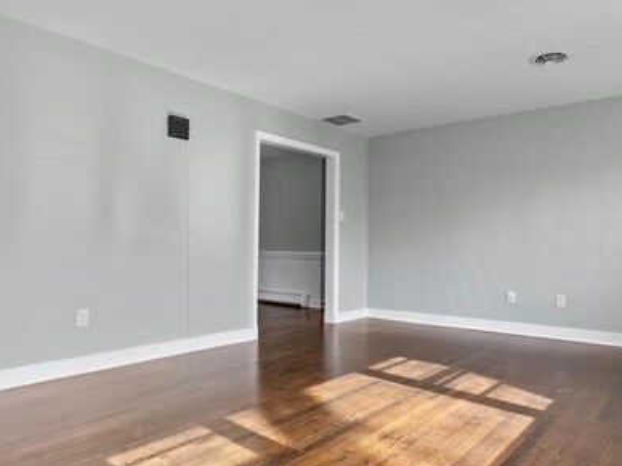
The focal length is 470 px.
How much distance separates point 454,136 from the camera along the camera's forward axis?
218 inches

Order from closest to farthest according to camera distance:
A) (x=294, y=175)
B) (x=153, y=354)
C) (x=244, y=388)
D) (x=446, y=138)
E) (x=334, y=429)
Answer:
(x=334, y=429) < (x=244, y=388) < (x=153, y=354) < (x=446, y=138) < (x=294, y=175)

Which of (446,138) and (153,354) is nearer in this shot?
(153,354)

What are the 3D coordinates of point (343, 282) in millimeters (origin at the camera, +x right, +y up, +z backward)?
(437, -641, -5989)

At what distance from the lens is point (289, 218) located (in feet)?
25.1

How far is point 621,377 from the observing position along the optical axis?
3.20 metres

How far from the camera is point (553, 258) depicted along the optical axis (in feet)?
15.4

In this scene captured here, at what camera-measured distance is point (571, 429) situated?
7.47ft

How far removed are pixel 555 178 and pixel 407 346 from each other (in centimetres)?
233

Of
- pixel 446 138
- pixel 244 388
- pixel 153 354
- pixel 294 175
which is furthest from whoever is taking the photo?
pixel 294 175

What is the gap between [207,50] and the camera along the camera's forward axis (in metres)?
3.75

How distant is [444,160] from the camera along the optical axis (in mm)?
5610

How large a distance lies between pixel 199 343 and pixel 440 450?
9.15ft

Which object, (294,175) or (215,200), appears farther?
(294,175)

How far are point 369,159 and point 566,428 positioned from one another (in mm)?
4574

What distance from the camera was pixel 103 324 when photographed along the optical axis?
3.78 m

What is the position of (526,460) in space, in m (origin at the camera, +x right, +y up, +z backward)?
(0.96, -1.01, -1.97)

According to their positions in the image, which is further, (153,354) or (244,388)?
(153,354)

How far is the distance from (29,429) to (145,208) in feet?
6.39

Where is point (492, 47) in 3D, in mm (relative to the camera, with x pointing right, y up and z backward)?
(1347, 1362, -3440)

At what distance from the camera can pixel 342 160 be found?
237 inches

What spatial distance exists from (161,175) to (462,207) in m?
3.29

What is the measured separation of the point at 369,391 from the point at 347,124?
3620 millimetres
